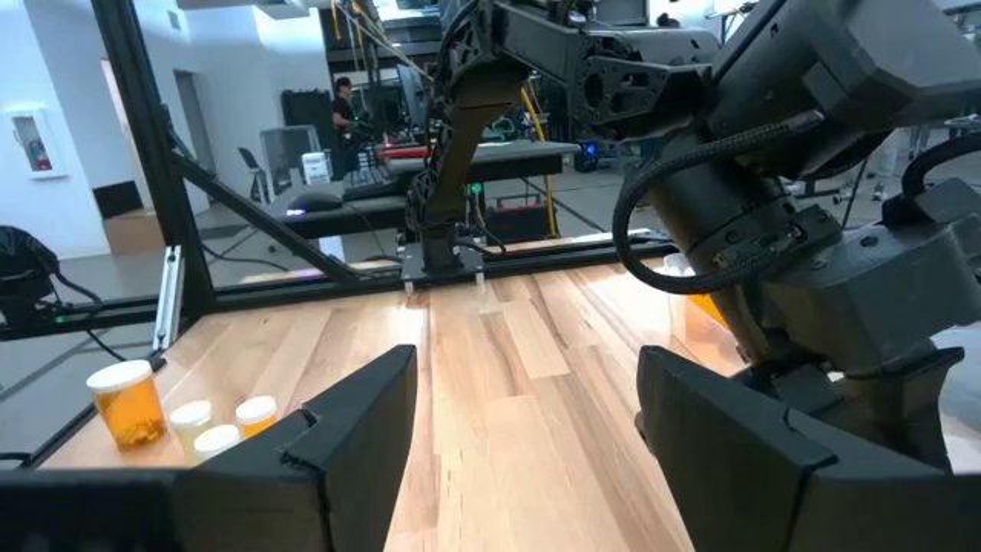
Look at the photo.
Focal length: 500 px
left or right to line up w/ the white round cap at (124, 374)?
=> left
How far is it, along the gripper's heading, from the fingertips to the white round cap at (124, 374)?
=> around 26.1 centimeters
